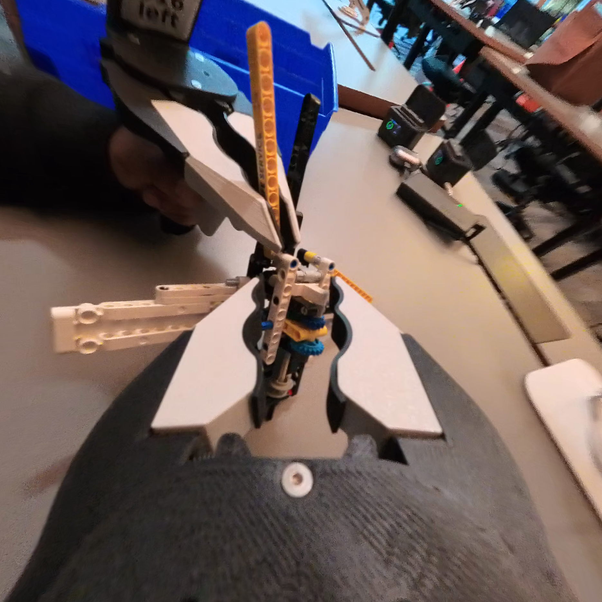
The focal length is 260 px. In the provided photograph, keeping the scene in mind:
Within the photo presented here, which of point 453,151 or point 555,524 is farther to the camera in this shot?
point 453,151

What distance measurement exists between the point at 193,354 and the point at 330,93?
0.347 metres

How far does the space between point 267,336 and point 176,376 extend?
0.074m

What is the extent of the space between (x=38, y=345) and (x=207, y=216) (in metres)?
0.145

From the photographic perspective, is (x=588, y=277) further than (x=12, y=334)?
Yes

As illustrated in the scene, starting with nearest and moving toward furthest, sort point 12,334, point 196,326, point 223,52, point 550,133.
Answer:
point 196,326 → point 12,334 → point 223,52 → point 550,133

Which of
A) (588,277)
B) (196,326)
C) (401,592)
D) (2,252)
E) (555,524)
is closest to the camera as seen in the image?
(401,592)

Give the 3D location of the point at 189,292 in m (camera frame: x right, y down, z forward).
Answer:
(-0.062, -0.005, 0.142)

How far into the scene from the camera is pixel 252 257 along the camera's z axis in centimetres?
16.1

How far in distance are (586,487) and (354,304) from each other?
364 mm

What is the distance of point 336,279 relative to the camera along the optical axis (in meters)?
0.126

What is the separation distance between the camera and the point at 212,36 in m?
0.369

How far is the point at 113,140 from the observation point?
181 millimetres

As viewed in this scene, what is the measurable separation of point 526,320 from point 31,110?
1.921 ft

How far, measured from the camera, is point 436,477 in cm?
5.4

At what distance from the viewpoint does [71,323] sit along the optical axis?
0.109 m

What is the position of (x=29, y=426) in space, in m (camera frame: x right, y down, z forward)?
(-0.162, 0.074, 0.152)

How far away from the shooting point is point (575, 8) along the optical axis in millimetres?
4175

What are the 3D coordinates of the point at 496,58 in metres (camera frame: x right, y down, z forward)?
(1.124, -1.404, 1.504)

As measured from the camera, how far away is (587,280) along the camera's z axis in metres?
2.252

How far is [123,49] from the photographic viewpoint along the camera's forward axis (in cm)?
14.1

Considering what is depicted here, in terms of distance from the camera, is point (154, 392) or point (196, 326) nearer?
point (154, 392)
